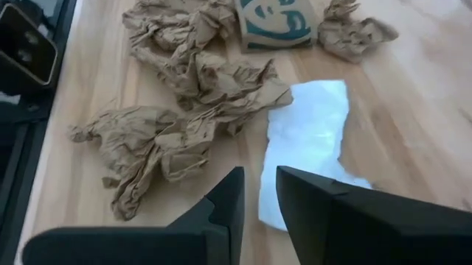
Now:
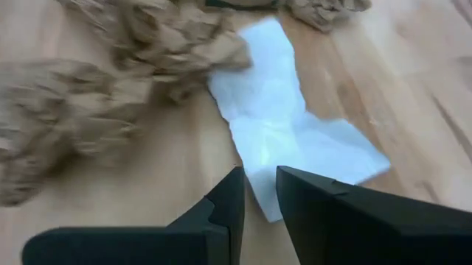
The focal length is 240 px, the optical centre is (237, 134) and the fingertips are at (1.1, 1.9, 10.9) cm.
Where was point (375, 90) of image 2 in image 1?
[406, 112]
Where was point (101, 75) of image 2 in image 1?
[174, 117]
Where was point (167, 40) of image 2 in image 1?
[223, 85]
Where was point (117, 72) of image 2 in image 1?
[185, 113]
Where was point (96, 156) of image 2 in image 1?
[179, 182]
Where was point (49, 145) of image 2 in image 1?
[145, 175]
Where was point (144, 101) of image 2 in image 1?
[211, 139]
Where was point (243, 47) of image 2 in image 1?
[287, 91]
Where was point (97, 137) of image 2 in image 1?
[181, 169]
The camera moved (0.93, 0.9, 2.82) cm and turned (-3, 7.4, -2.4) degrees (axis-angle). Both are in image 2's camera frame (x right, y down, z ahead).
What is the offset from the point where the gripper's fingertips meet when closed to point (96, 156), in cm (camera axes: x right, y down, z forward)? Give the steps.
Match in image 1: (179, 182)
Lens distortion: small
Without the rotation = (179, 182) rotated by (3, -7.4, 2.4) degrees = (144, 168)
Disparity in x = 144 - 96 = 48 px
Pixels from centre = 144 - 237 = -93 px
Depth = (focal length × move right - pixels from centre × move ahead) / disparity = (240 × 0.93 - (-93) × 2.82) / 48 = (223.2 - (-262.26)) / 48 = 485.46 / 48 = 10.1 cm
Right of the camera = (x - centre x) × depth / focal length = (96 - 237) × 10.1 / 240 = -5.9 cm
Down from the camera = (y - centre y) × depth / focal length = (156 - 134) × 10.1 / 240 = 0.9 cm
Offset = (right, down, depth) - fingertips = (-5.9, 0.9, 10.1) - (1.1, 1.9, 10.9) = (-7.0, -1.0, -0.8) cm
Between the fingers? no
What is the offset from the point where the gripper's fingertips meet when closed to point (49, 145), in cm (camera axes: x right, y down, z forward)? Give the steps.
Match in image 1: (145, 175)
Lens distortion: small
Without the rotation = (145, 175) rotated by (3, -7.4, 2.4) degrees = (107, 160)
Disparity in x = 107 - 49 = 58 px
Pixels from centre = 107 - 237 = -130 px
Depth = (focal length × move right - pixels from centre × move ahead) / disparity = (240 × 0.93 - (-130) × 2.82) / 58 = (223.2 - (-366.6)) / 58 = 589.8 / 58 = 10.2 cm
Right of the camera = (x - centre x) × depth / focal length = (49 - 237) × 10.2 / 240 = -8.0 cm
Down from the camera = (y - centre y) × depth / focal length = (145 - 134) × 10.2 / 240 = 0.5 cm
Offset = (right, down, depth) - fingertips = (-8.0, 0.5, 10.2) - (1.1, 1.9, 10.9) = (-9.1, -1.4, -0.7) cm
Between the fingers? no
